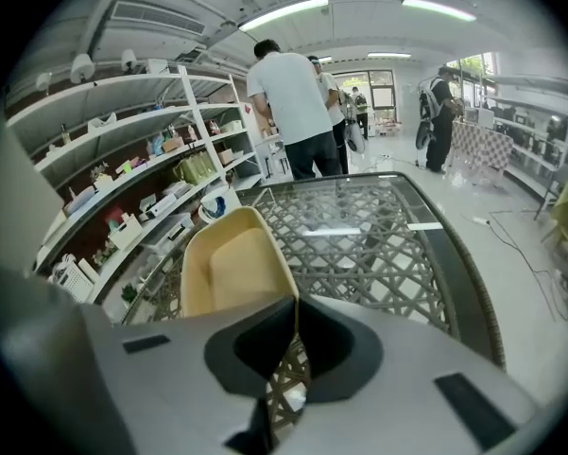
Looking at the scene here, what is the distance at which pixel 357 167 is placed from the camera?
81.19 inches

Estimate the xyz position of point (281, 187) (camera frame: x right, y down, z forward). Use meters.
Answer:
(-0.010, -0.132, 0.463)

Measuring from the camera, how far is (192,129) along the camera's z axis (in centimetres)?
126.2

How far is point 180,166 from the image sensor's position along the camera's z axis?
125.4 centimetres

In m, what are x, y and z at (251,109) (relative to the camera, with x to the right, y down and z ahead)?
(-0.666, -2.299, 2.293)

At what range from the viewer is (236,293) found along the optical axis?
0.489 feet

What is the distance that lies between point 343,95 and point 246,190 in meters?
1.500

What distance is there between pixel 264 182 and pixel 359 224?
8.653ft

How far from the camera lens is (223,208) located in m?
0.283

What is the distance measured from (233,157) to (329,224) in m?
2.277

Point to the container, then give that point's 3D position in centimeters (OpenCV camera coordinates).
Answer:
(237, 267), at (-5.5, 4.7, 16.3)

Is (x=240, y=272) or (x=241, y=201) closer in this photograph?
(x=240, y=272)

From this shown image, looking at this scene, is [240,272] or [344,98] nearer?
[240,272]

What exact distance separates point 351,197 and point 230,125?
2.282 m

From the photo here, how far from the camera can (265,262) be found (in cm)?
15.5

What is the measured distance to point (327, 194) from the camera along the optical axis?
0.354 metres

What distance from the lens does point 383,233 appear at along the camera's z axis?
20.7 centimetres
